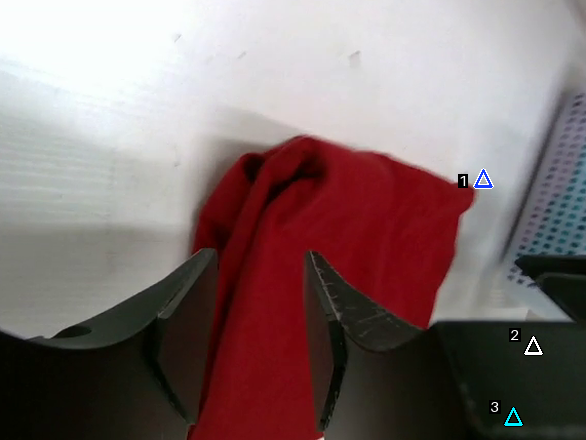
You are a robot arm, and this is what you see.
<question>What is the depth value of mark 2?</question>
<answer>about 0.03 m</answer>
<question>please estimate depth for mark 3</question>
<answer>about 0.03 m</answer>
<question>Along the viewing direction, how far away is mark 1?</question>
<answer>about 0.44 m</answer>
